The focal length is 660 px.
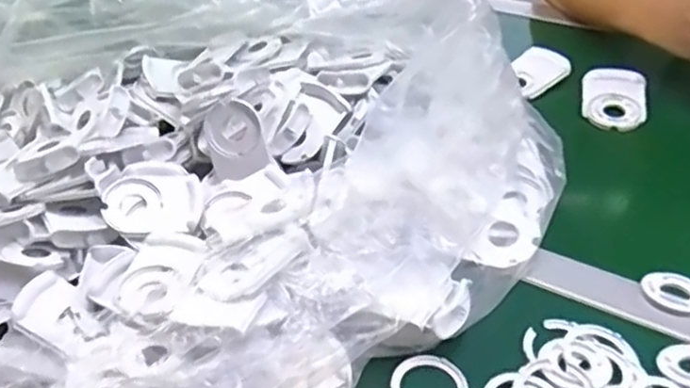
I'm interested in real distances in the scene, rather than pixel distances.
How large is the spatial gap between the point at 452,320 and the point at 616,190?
1.629 ft

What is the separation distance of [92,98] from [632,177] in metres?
0.665

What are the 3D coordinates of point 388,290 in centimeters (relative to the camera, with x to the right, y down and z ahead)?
(2.9, 6.8, 46.4)

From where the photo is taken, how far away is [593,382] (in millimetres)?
461

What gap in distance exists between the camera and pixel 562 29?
945 millimetres

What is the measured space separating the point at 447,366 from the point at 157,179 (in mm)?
284

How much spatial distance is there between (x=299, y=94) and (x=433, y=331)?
0.894 feet

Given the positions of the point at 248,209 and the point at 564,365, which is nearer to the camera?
the point at 564,365

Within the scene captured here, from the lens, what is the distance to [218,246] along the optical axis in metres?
0.511

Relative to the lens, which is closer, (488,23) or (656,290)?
(656,290)

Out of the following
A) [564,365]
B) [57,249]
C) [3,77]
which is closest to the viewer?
[564,365]

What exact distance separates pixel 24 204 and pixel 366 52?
1.206 feet

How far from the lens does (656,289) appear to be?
1.751ft

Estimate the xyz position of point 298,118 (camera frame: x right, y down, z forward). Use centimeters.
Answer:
(-4.5, -7.0, 61.1)

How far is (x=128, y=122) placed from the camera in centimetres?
63.0

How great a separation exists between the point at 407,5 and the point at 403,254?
1.006ft

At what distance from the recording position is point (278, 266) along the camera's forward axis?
19.07 inches

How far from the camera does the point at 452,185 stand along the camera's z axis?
53.0 centimetres

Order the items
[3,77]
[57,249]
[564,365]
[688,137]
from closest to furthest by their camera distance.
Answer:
[564,365] → [57,249] → [3,77] → [688,137]

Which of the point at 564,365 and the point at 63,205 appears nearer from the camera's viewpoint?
the point at 564,365

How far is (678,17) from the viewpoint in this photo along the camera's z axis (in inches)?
27.35

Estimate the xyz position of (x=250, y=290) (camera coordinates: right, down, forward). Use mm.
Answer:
(-70, 71, 472)

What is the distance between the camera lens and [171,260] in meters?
0.507
